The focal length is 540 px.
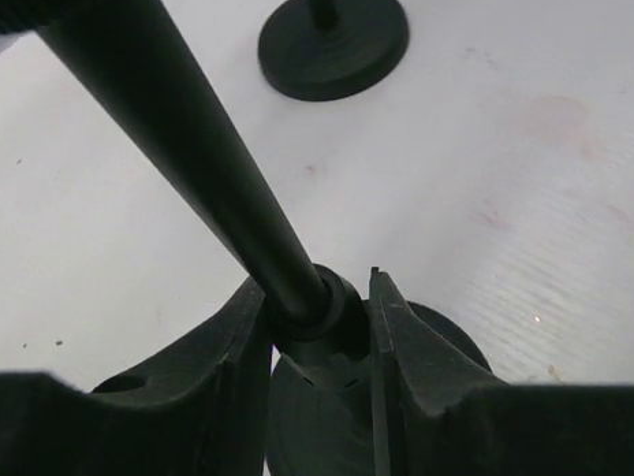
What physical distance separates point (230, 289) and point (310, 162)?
0.309 feet

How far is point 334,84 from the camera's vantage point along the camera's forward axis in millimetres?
351

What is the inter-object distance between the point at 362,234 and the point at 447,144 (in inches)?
3.03

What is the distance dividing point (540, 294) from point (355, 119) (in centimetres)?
16.0

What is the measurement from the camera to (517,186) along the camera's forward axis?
11.45 inches

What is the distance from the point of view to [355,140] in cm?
33.7

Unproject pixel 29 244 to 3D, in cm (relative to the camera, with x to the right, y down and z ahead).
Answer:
(-19.3, 0.4, 36.9)

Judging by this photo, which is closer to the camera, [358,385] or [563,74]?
[358,385]

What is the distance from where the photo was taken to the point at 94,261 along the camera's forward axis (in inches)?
13.61

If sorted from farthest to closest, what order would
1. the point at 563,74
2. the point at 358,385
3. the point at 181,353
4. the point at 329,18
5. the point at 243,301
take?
the point at 329,18 → the point at 563,74 → the point at 358,385 → the point at 243,301 → the point at 181,353

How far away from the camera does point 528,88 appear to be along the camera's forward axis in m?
0.32

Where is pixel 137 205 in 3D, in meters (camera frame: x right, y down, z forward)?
(-0.118, -0.021, 0.359)

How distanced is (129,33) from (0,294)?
0.35 m

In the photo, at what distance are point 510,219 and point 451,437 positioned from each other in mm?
257

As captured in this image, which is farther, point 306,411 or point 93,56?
point 306,411

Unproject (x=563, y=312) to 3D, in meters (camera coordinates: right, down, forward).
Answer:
(0.119, 0.036, 0.251)

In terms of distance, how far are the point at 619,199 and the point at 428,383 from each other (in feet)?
0.81

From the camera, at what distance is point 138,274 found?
0.33 m

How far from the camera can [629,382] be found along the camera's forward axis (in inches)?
9.04

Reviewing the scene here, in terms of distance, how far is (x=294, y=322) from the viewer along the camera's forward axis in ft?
0.40

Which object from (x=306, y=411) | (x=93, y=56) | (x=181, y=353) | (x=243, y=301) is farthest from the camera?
(x=306, y=411)

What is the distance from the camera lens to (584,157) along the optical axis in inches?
11.32

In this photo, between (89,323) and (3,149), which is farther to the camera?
(3,149)
